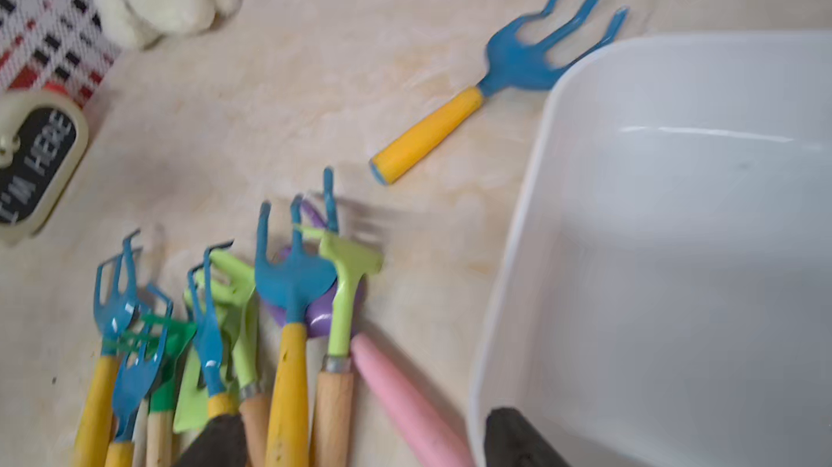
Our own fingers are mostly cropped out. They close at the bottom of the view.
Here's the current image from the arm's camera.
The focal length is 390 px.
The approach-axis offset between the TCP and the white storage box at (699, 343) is 91 mm.
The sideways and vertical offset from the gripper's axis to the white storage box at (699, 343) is 173 mm to the right and 54 mm down.
